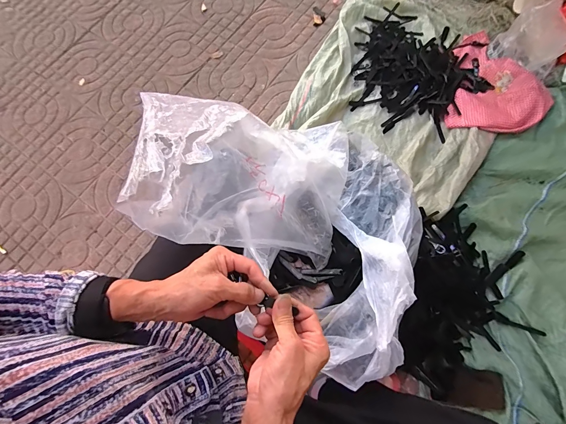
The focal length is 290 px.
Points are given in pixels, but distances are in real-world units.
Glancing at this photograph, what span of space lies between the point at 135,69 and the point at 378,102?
0.886 metres

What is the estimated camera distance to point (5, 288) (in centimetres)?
28.9

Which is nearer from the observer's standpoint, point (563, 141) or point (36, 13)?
point (563, 141)

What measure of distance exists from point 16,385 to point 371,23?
1.289 m

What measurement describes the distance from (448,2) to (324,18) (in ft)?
1.502

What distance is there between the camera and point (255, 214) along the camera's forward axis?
51.4cm

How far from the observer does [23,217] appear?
0.915m

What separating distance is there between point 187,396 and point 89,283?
15.4 cm

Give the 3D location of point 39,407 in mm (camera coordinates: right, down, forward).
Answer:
(-142, 114, 172)

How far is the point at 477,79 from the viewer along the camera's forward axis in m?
0.953

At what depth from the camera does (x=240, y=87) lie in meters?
1.028

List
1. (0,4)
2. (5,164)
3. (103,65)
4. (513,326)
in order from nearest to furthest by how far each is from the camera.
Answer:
(513,326) < (5,164) < (103,65) < (0,4)

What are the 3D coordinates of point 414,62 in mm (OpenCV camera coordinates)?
(436, -497, 975)

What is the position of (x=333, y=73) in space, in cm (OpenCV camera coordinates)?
(16.6, -45.9, 97.0)

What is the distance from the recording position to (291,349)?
0.912ft

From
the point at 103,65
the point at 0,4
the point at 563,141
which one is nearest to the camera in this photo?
the point at 563,141

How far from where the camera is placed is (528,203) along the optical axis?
2.640 ft

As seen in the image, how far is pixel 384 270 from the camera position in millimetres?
439

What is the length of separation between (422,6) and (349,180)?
38.14 inches

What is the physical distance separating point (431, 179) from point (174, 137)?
2.340ft

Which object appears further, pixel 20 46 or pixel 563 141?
pixel 20 46

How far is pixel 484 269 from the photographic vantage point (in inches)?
30.31
